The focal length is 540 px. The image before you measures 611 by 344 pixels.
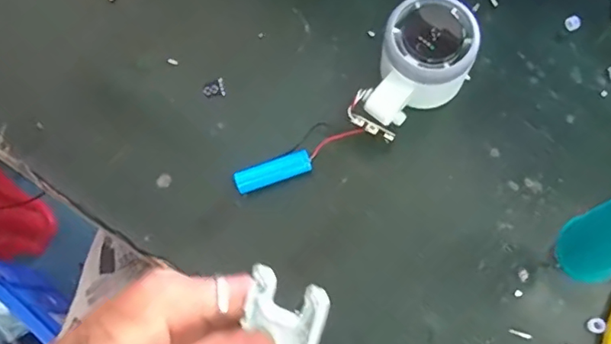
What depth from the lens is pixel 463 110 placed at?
1.210 feet

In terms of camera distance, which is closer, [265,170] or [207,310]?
[207,310]

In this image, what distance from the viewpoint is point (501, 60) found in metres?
0.378

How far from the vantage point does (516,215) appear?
345 millimetres

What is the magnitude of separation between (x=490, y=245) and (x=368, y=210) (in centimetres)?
8.3

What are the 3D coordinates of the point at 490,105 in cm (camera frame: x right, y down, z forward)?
(13.0, -4.7, 37.0)

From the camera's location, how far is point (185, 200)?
366 millimetres

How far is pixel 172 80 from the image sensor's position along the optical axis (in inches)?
15.35

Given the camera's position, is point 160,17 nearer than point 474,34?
No

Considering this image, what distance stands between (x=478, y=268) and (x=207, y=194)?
186mm

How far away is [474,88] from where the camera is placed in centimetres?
37.4

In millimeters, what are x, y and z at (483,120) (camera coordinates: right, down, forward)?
(124, -36, 367)

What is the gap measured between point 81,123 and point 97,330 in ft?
0.558

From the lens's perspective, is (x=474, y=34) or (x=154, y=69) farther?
(x=154, y=69)

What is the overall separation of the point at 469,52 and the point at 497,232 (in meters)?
0.117

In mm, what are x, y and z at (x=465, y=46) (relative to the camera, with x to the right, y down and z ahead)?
(99, -77, 326)

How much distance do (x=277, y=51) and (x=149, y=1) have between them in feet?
0.346

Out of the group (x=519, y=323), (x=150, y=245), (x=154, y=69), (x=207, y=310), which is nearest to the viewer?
(x=207, y=310)

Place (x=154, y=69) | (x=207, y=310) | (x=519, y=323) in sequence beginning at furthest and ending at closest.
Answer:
(x=154, y=69) → (x=519, y=323) → (x=207, y=310)

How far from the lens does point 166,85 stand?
0.388m

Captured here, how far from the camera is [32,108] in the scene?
390 millimetres

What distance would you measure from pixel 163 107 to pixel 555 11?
0.291 metres

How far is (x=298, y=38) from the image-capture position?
39.4 cm
